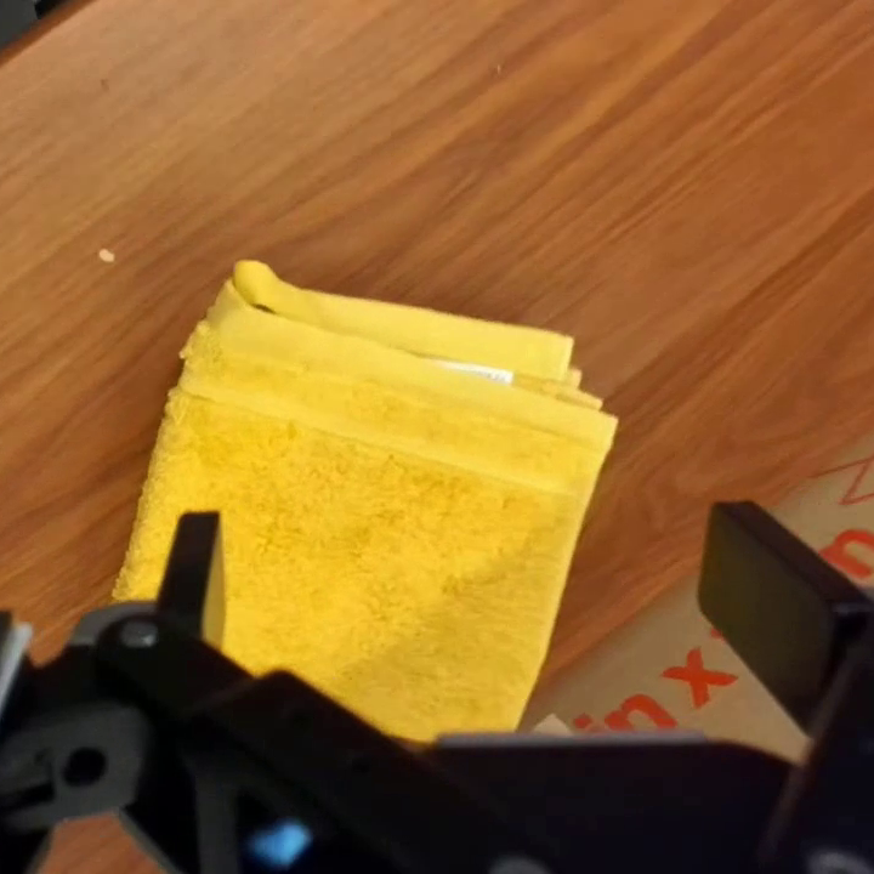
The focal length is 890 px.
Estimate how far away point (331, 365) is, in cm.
32.7
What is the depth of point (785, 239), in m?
0.39
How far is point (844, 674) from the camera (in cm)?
10.0
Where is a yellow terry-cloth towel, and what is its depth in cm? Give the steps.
Location: (373, 523)
Edge pixels: (158, 435), (570, 563)
Size in the image = √((570 − 158)² + (563 − 435)²) = 431 px
True size ≈ 17.8 cm
Distance = focal length × true size ÷ size in the image = 890 × 17.8 ÷ 431 = 36.8 cm
